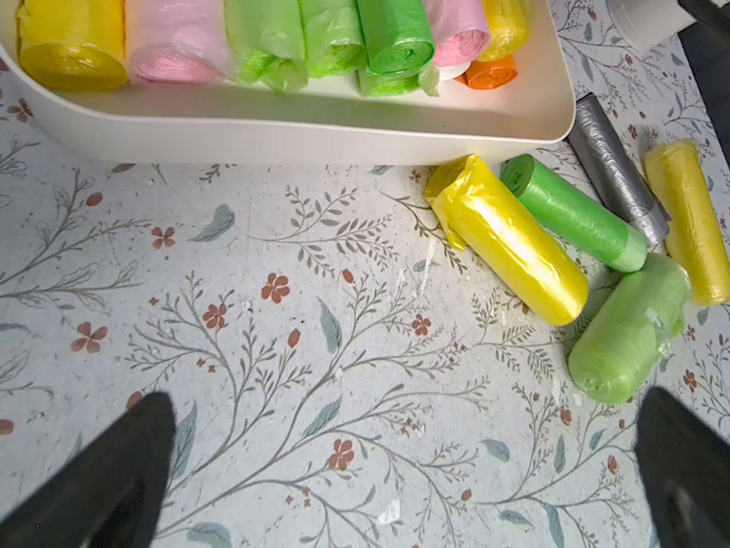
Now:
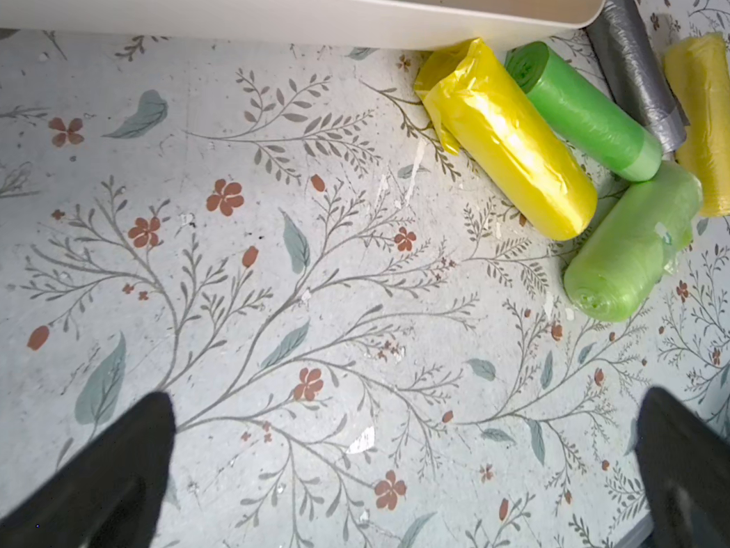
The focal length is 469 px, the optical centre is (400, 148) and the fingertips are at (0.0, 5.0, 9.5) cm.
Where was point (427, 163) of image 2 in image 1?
[437, 258]
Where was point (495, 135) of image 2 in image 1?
[492, 232]
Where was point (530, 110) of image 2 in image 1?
[521, 210]
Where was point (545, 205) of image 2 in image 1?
[542, 293]
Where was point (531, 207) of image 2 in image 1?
[529, 295]
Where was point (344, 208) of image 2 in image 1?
[369, 297]
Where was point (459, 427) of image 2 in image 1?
[478, 507]
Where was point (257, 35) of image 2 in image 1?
[301, 159]
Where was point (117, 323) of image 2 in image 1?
[191, 391]
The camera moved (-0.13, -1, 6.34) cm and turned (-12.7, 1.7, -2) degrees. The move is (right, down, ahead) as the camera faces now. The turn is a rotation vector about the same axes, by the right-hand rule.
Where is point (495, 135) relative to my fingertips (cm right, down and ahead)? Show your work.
In image 1: (492, 232)
Lens distortion: small
With the camera's turn undone = (492, 232) rotated by (12.7, -1.7, 2) degrees = (475, 130)
Disparity in x = 475 - 495 = -20 px
Pixels from centre = 475 - 400 = 75 px
Depth = (focal length * move right - pixels from centre * move ahead) / disparity = (469 * (-0.13) - 75 * 6.34) / (-20) = (-60.97 - 475.5) / (-20) = -536.47 / (-20) = 26.8 cm
Right of the camera = (x - centre x) * depth / focal length = (495 - 400) * 26.8 / 469 = 5.4 cm
Down from the camera = (y - centre y) * depth / focal length = (135 - 148) * 26.8 / 469 = -0.7 cm
Offset = (right, down, depth) - fingertips = (5.4, -0.7, 26.8) - (0.0, 5.0, 9.5) = (5.4, -5.7, 17.3) cm
If I closed now, would that point be between the fingertips? no
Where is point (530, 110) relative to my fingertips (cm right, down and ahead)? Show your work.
In image 1: (521, 210)
Lens distortion: small
With the camera's turn undone = (521, 210) rotated by (12.7, -1.7, 2) degrees = (505, 109)
Disparity in x = 505 - 530 = -25 px
Pixels from centre = 505 - 400 = 105 px
Depth = (focal length * move right - pixels from centre * move ahead) / disparity = (469 * (-0.13) - 105 * 6.34) / (-25) = (-60.97 - 665.7) / (-25) = -726.67 / (-25) = 29.1 cm
Right of the camera ≈ 8.0 cm
Down from the camera ≈ -2.2 cm
Offset = (right, down, depth) - fingertips = (8.0, -2.2, 29.1) - (0.0, 5.0, 9.5) = (8.0, -7.2, 19.6) cm
If I closed now, would that point be between the fingertips? no
